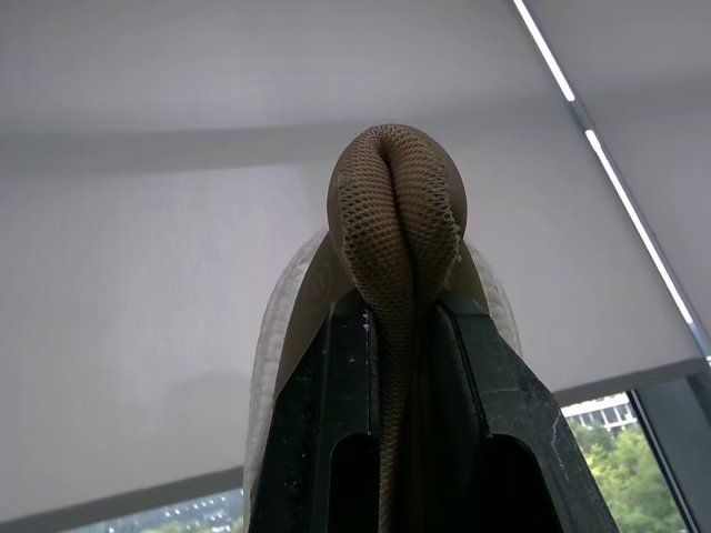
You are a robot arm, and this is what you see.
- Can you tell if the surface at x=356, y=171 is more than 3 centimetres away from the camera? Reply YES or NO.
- YES.
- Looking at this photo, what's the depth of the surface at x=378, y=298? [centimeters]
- Approximately 7.9 centimetres.
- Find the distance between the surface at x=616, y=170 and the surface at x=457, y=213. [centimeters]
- Approximately 114.2 centimetres.
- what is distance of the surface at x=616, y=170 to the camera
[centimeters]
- Approximately 103.1 centimetres.
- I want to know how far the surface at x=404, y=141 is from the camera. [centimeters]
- Approximately 8.3 centimetres.
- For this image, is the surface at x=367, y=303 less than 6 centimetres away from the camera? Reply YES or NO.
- NO.
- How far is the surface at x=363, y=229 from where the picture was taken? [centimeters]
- Approximately 7.6 centimetres.
